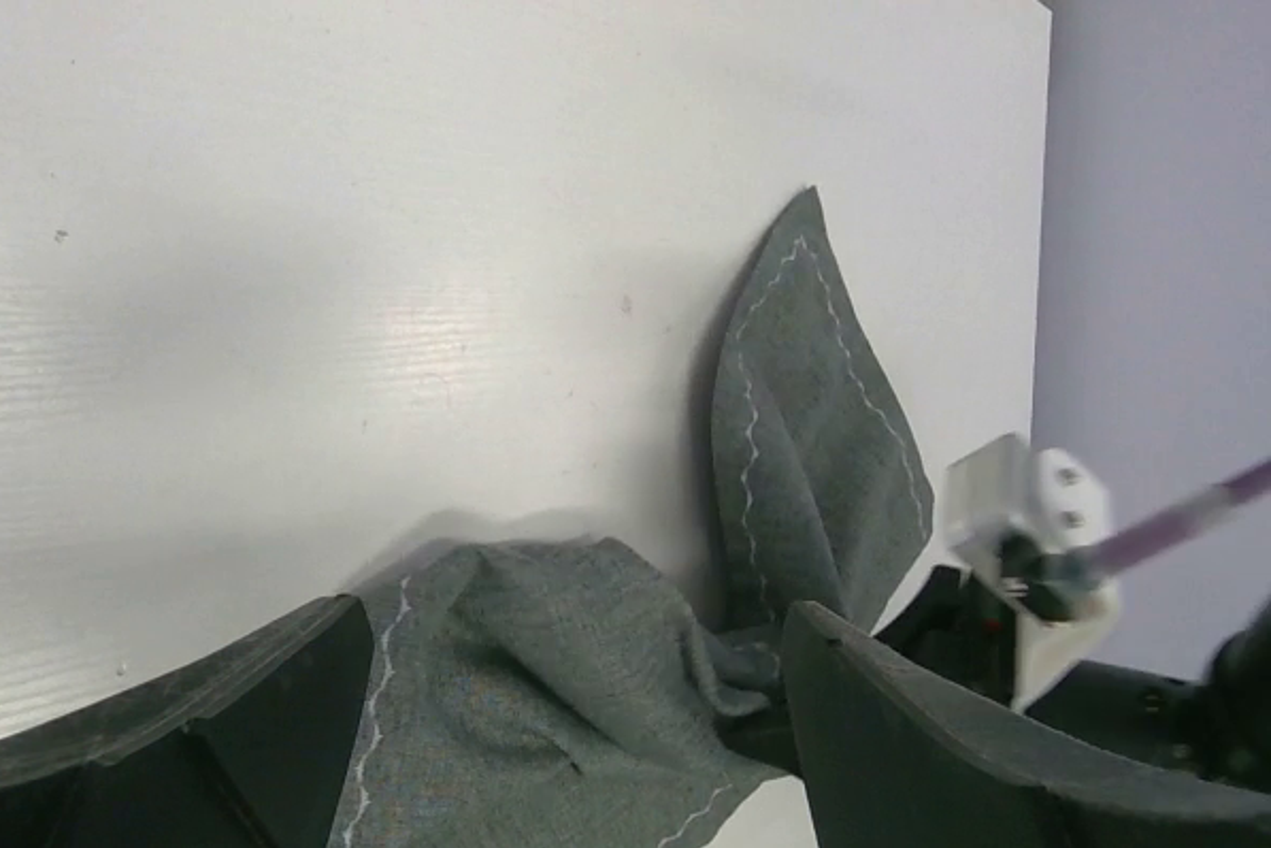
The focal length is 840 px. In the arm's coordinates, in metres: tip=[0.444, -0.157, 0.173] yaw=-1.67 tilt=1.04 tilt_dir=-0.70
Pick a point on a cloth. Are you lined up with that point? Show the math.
Cloth: pixel (543, 768)
Going straight down, the gripper lands at: (235, 529)
Offset right in the picture: about 0.119 m
Offset up in the picture: about -0.109 m
Picture right, in the arm's axes = (cos(yaw), sin(yaw)) = (cos(-1.67), sin(-1.67)) = (-0.099, -0.995)
Picture up, in the arm's axes = (-sin(yaw), cos(yaw)) = (0.995, -0.099)
Move = offset right * picture right + offset up * picture up = 0.119 * (-0.099, -0.995) + (-0.109) * (0.995, -0.099) = (-0.120, -0.108) m
Target = tip + move = (0.444, -0.157) + (-0.120, -0.108) = (0.324, -0.265) m
Length of the move = sqrt((-0.120)^2 + (-0.108)^2) = 0.161 m
Lined up (within 0.02 m)? 0.161 >= 0.02, so no
